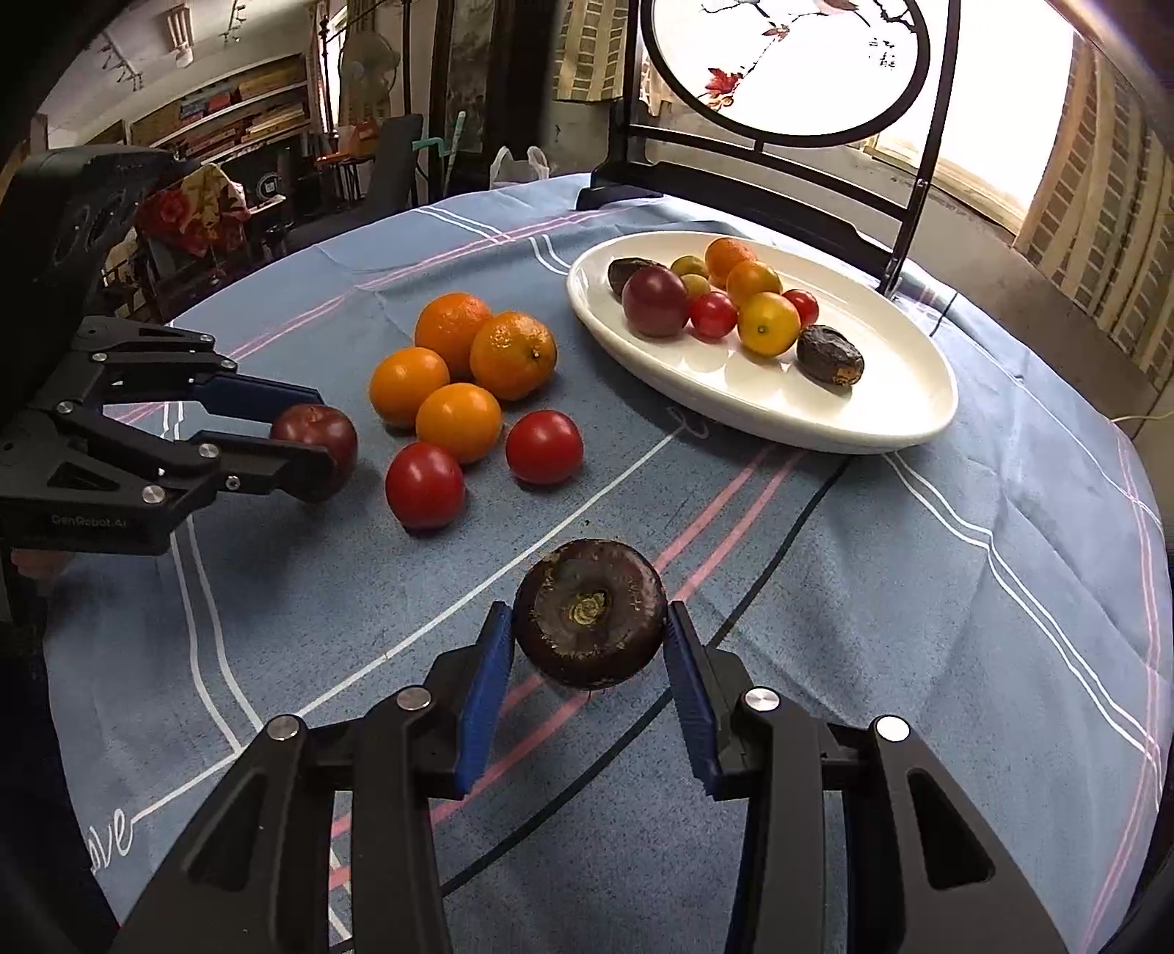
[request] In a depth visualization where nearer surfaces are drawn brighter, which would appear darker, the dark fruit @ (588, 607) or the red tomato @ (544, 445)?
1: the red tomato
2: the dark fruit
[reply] 1
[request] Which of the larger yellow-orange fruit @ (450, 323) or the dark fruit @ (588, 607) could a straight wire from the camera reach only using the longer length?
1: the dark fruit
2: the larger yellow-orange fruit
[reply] 2
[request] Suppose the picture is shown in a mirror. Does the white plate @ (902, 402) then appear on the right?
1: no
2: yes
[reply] 1
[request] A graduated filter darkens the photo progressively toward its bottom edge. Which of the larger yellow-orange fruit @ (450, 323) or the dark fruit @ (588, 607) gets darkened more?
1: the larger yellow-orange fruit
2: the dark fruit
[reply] 2
